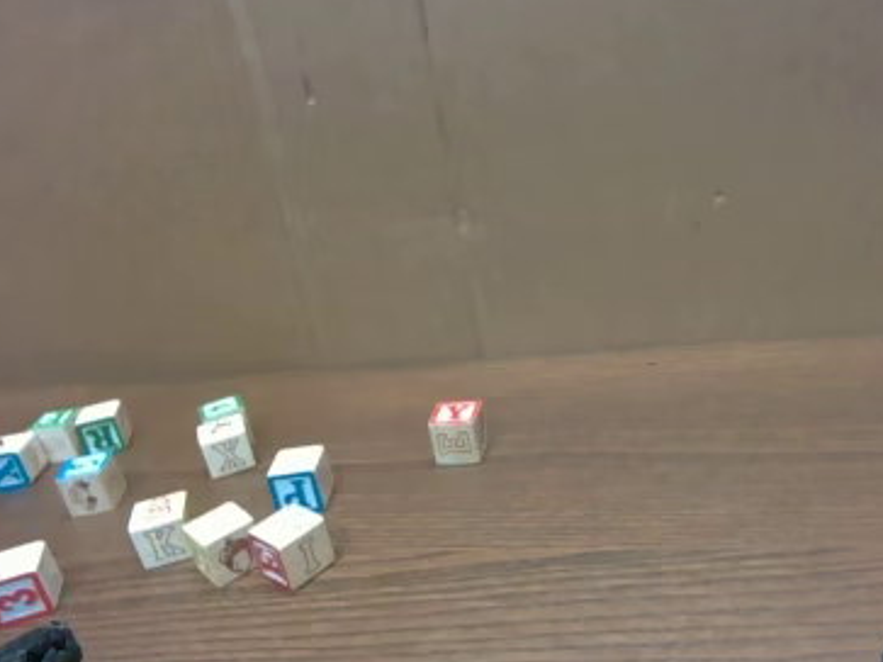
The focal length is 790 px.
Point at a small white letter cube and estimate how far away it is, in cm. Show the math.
Position in the image: (293, 541)
Edges: (258, 569), (327, 523)
Apparent size = √((327 - 258)² + (569 - 523)²) = 83 px
Actual size ≈ 4.4 cm
Distance = focal length · actual size / apparent size = 790 · 4.4 / 83 = 41.9 cm
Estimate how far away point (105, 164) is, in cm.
66.3
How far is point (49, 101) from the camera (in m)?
0.649
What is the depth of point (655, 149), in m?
0.565
